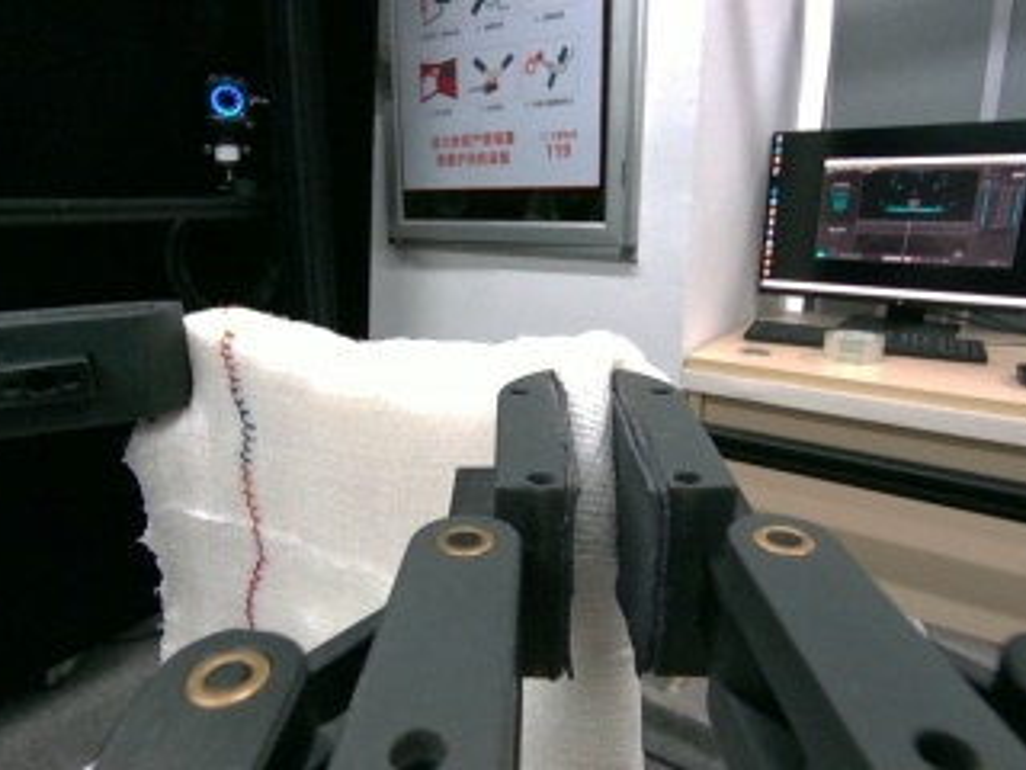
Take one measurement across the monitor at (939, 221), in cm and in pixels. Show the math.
Physical size ≈ 35.2 cm
Edge pixels: (936, 125), (943, 305)
Size in the image = √((943 - 936)² + (305 - 125)²) = 180 px
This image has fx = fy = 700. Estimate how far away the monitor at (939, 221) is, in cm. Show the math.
Distance = focal length × physical size / size in the image = 700 × 35.2 / 180 = 136.9 cm
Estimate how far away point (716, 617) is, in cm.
7.7
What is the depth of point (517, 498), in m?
0.076
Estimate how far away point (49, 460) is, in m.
1.378
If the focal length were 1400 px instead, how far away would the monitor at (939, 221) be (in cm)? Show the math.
Distance = focal length × physical size / size in the image = 1400 × 35.2 / 180 = 273.8 cm
